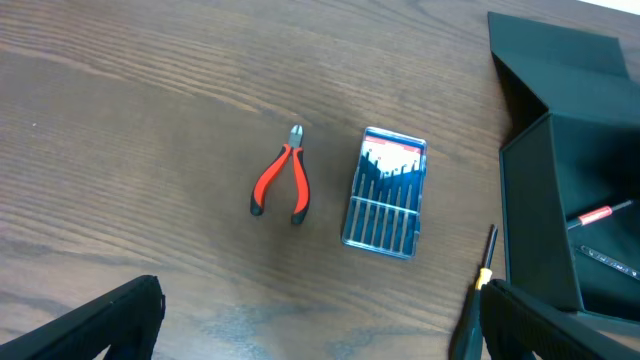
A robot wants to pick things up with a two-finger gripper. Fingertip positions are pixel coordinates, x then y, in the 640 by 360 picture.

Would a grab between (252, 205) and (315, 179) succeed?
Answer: No

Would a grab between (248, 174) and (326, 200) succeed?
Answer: Yes

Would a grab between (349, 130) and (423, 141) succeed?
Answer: No

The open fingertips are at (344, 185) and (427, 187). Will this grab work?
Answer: Yes

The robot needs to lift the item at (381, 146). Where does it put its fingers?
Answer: [[344, 179], [427, 199]]

